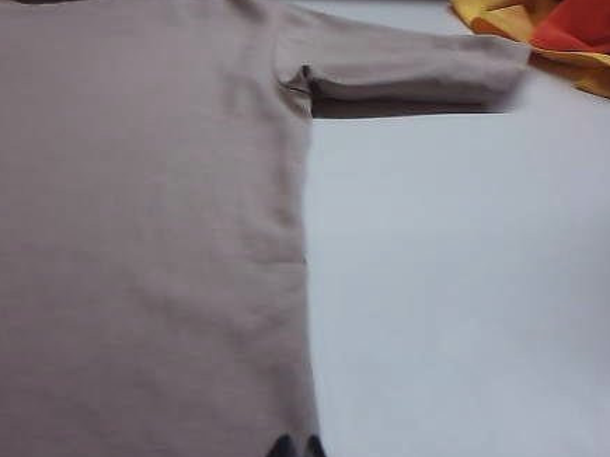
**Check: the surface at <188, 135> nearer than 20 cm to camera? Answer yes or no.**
no

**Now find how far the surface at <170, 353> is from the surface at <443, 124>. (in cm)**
28.9

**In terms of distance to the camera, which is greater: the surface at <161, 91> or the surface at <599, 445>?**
surface at <161, 91>

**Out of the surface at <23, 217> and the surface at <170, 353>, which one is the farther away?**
surface at <23, 217>

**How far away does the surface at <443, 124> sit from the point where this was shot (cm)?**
48.4

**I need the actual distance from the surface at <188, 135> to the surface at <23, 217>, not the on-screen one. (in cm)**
12.4

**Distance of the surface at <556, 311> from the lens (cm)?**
31.9

